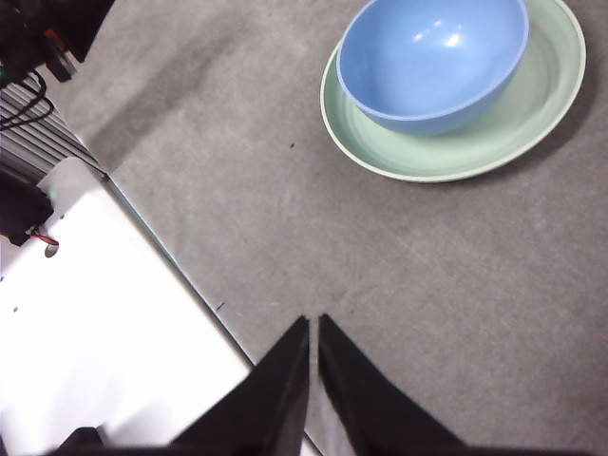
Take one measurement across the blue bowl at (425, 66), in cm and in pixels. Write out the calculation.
Actual size ≈ 12.7 cm
Edge pixels: (337, 66), (516, 66)
Size in pixels = 516 − 337 = 179 px
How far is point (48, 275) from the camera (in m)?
0.447
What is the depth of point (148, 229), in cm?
42.8
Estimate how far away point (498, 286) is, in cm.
28.7
